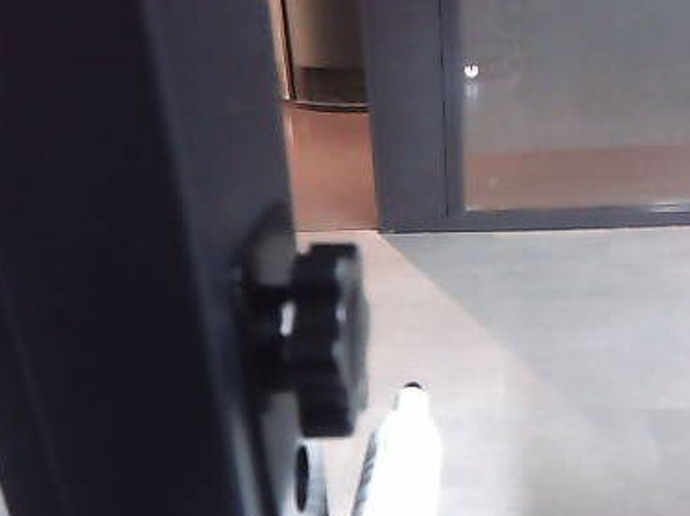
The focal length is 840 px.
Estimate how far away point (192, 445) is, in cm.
8.9
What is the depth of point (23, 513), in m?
0.10
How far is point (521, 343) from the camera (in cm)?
215.0
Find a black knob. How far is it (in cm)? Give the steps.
Position in the image: (323, 362)
Endpoints: (322, 436), (327, 246)
Span in pixels = sqrt((327 - 322)^2 + (436 - 246)^2) = 190 px
Real span: about 2.2 cm
Distance from the camera = focal length * real span / span in pixels = 840 * 2.2 / 190 = 9.7 cm
